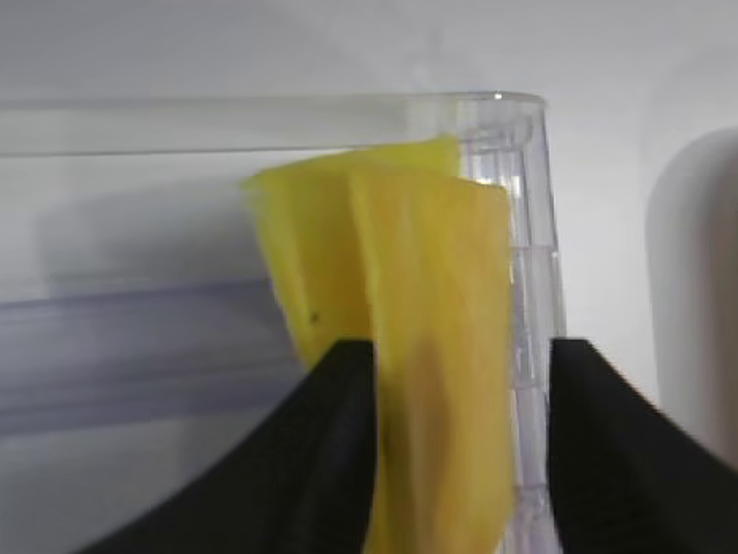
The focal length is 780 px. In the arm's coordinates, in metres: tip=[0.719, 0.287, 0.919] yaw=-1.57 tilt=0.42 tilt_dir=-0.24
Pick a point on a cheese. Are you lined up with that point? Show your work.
Cheese: at (410, 350)
Going straight down, the gripper lands at: (455, 381)
Error right in the image ~ -0.008 m
Error up in the image ~ 0.006 m
Image right, in the arm's axes = (cos(yaw), sin(yaw)) = (cos(-1.57), sin(-1.57)) = (0.001, -1.000)
Image up, in the arm's axes = (-sin(yaw), cos(yaw)) = (1.000, 0.001)
Move = error right * image right + error up * image up = -0.008 * (0.001, -1.000) + 0.006 * (1.000, 0.001) = (0.006, 0.008) m
Goal = tip + move = (0.719, 0.287) + (0.006, 0.008) = (0.725, 0.295) m
Length of the move = sqrt(0.006**2 + 0.008**2) = 0.010 m
Lined up (within 0.02 m)? 0.010 < 0.02, so yes
